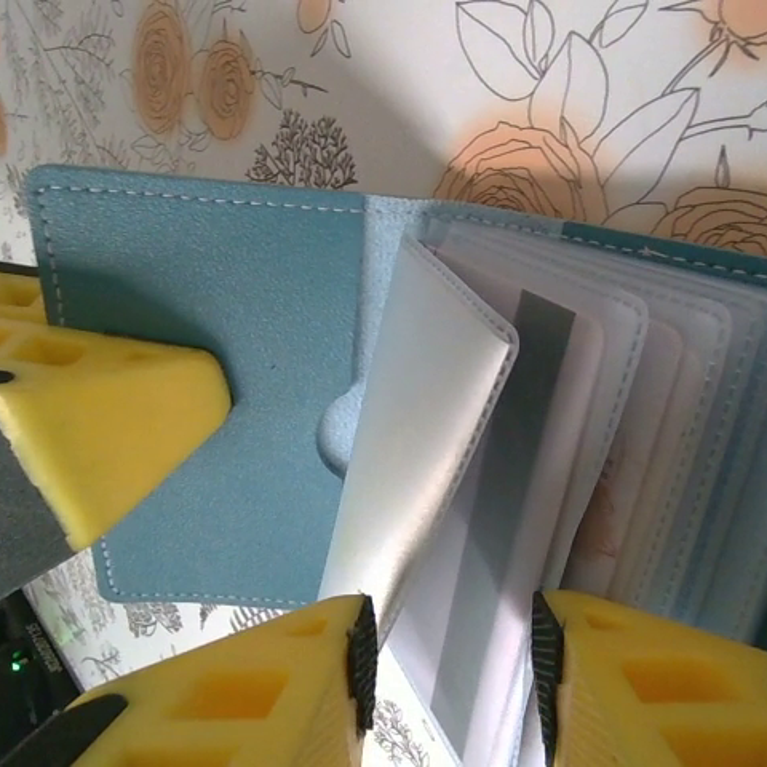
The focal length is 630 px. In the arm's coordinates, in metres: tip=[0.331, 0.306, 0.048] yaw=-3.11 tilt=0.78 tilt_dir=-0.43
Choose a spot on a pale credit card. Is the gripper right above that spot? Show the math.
Pale credit card: at (515, 478)
Going straight down, the gripper lands at: (488, 601)
Error right in the picture ≈ 0.006 m
Error up in the picture ≈ 0.022 m
Picture right, in the arm's axes = (cos(yaw), sin(yaw)) = (cos(-3.11), sin(-3.11)) = (-1.000, -0.032)
Picture up, in the arm's axes = (-sin(yaw), cos(yaw)) = (0.032, -1.000)
Move = error right · picture right + error up · picture up = 0.006 · (-1.000, -0.032) + 0.022 · (0.032, -1.000) = (-0.005, -0.022) m
Target = tip + move = (0.331, 0.306) + (-0.005, -0.022) = (0.326, 0.284) m
Length of the move = √((-0.005)² + (-0.022)²) = 0.023 m
Lined up (within 0.02 m)? 0.023 ≥ 0.02, so no
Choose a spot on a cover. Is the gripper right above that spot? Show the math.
Cover: at (235, 336)
Going straight down, the gripper lands at: (488, 601)
Error right in the picture ≈ -0.056 m
Error up in the picture ≈ 0.043 m
Picture right, in the arm's axes = (cos(yaw), sin(yaw)) = (cos(-3.11), sin(-3.11)) = (-1.000, -0.032)
Picture up, in the arm's axes = (-sin(yaw), cos(yaw)) = (0.032, -1.000)
Move = error right · picture right + error up · picture up = -0.056 · (-1.000, -0.032) + 0.043 · (0.032, -1.000) = (0.057, -0.041) m
Target = tip + move = (0.331, 0.306) + (0.057, -0.041) = (0.388, 0.265) m
Length of the move = √(0.057² + (-0.041)²) = 0.070 m
Lined up (within 0.02 m)? 0.070 ≥ 0.02, so no
